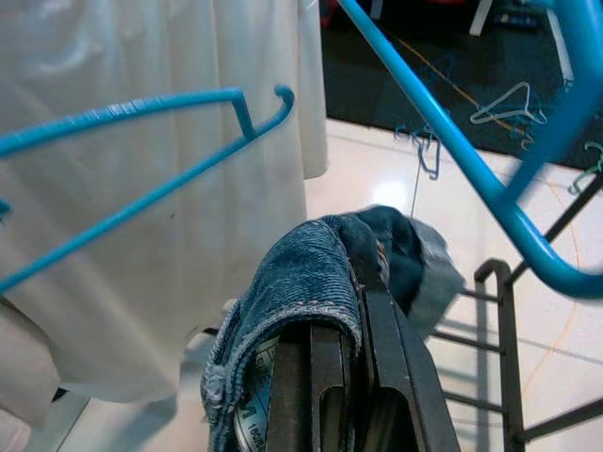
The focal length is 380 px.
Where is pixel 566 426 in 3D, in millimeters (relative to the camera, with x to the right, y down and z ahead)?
(343, 267, 492)

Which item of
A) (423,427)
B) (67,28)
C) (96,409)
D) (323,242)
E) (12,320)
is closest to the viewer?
(423,427)

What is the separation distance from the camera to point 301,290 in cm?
7.6

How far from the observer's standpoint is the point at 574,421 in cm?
47.9

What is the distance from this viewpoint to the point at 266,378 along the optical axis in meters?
0.077

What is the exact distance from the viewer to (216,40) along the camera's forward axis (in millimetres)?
307

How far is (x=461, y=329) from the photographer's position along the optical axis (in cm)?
80.4

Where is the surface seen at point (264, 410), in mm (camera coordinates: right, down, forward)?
(-8, 39, 77)

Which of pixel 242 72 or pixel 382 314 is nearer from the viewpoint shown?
pixel 382 314

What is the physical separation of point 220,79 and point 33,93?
141 millimetres

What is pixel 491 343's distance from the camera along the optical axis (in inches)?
30.67

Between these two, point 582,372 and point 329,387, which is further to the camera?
point 582,372

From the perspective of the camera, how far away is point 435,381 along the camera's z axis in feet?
0.223

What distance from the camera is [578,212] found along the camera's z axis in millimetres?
581

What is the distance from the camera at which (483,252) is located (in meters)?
0.918

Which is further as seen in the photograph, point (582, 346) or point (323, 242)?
point (582, 346)

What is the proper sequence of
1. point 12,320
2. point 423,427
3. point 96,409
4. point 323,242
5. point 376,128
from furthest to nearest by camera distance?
1. point 376,128
2. point 96,409
3. point 12,320
4. point 323,242
5. point 423,427

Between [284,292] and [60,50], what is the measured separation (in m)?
0.237

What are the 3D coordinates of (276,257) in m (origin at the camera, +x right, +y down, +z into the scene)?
(-0.007, 0.009, 0.097)

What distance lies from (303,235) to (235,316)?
30 mm

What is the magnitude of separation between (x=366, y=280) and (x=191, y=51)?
0.889 feet

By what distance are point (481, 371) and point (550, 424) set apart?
0.236m
